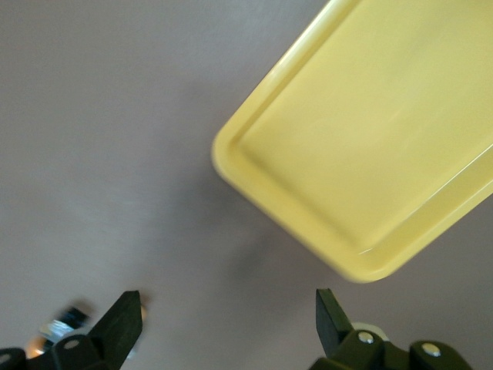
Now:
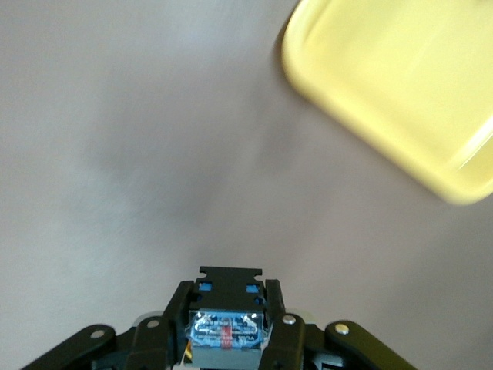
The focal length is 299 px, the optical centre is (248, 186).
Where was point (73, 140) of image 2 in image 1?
[66, 185]
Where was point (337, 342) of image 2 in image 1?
on the gripper
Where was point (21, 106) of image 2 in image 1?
[36, 158]
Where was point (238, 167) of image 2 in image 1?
[182, 223]
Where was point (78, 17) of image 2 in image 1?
[82, 110]
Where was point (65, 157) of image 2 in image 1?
[59, 195]
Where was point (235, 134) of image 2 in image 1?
[181, 199]
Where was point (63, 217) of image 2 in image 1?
[51, 236]
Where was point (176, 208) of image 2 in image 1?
[133, 244]
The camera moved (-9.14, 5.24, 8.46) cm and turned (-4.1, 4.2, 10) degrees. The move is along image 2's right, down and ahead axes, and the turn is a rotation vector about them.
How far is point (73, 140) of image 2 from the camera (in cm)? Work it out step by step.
In image 1: (66, 185)
Lens distortion: small
Corrected for the turn = (66, 185) rotated by (4.1, -4.2, -10) degrees = (36, 198)
Parallax in y = 198 - 140 = 58 px
Pixels from centre = 198 - 186 = 12 px
Depth = (focal length × move down - pixels from centre × move ahead) / parallax = (299 × 5.24 - 12 × 8.46) / 58 = (1566.76 - 101.52) / 58 = 1465.24 / 58 = 25.3 cm
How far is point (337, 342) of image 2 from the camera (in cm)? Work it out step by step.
In image 1: it moves with the camera, so can't triangulate
Depth ≈ 10.1 cm
